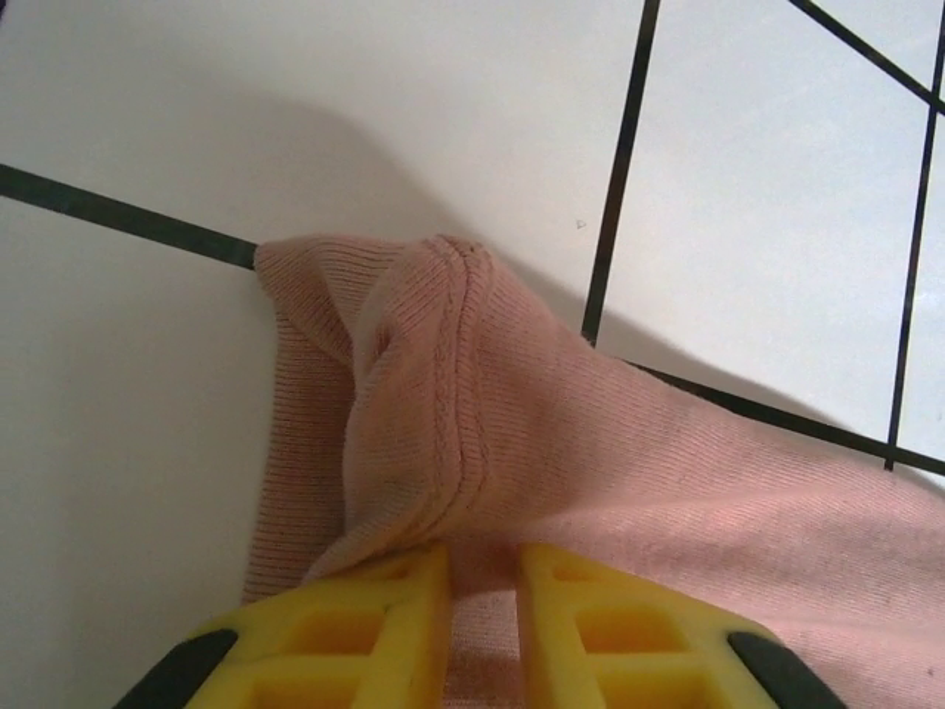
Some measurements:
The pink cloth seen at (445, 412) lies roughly 3 centimetres from the fingertips.
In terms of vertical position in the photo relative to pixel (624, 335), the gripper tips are further down.
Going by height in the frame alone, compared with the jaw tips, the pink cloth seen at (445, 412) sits higher.
